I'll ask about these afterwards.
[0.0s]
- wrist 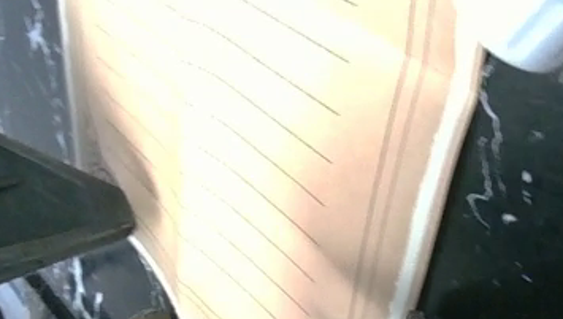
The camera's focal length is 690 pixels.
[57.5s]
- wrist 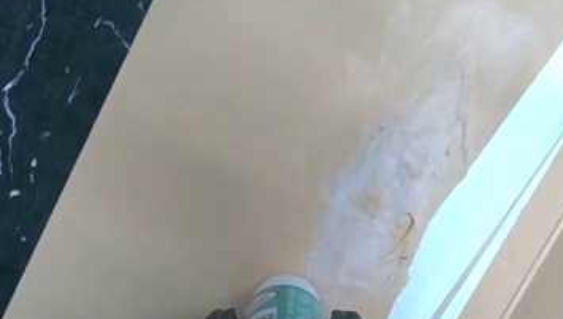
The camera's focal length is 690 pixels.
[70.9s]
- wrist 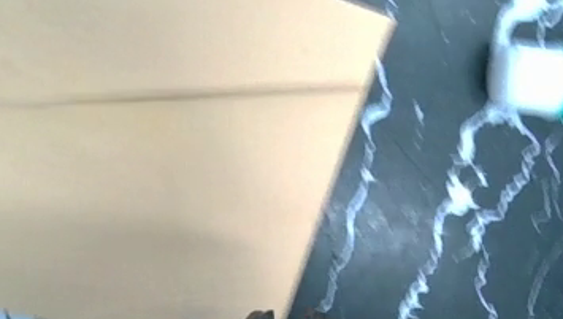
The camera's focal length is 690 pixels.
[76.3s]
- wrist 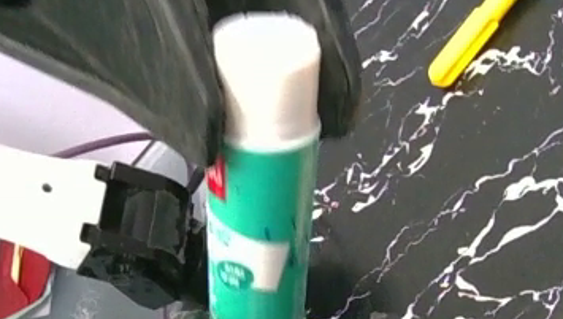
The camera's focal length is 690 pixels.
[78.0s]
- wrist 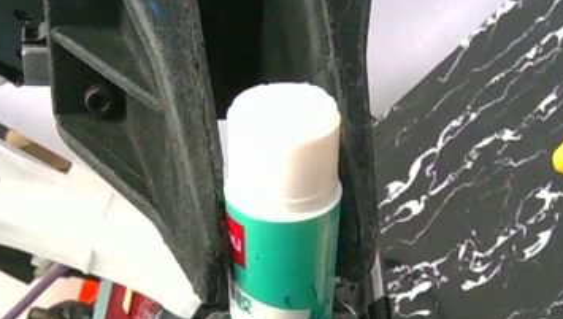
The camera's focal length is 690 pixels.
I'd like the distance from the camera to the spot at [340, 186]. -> Approximately 11.3 cm
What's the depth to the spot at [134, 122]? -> Approximately 16.2 cm
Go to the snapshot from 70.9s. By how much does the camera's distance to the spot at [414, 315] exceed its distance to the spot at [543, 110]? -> Approximately 2.9 cm
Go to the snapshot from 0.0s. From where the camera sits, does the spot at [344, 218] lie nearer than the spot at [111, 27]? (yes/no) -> Yes
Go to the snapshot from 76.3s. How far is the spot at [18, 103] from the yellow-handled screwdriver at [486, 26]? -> Approximately 52.6 cm
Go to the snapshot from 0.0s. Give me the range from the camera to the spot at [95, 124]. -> Approximately 27.1 cm
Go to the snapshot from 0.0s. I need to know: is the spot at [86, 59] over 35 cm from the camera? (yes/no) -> No
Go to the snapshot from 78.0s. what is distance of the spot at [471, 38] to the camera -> Approximately 66.2 cm
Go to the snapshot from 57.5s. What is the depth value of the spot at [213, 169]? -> Approximately 16.7 cm
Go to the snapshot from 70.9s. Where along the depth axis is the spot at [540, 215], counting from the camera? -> Approximately 20.6 cm
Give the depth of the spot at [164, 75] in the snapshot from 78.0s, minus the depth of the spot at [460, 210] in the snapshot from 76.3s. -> -29.9 cm
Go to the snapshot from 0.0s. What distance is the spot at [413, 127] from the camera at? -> Approximately 13.5 cm
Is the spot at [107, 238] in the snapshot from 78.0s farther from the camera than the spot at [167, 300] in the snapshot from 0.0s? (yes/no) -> Yes
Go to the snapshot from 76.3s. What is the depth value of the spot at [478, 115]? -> Approximately 44.9 cm
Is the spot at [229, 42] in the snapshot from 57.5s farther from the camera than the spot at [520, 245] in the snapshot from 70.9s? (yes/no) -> No
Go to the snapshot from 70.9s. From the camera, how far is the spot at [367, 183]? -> Approximately 19.8 cm
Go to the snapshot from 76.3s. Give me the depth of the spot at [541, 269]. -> Approximately 36.2 cm
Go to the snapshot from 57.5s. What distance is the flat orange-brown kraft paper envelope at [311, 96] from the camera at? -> Approximately 16.4 cm
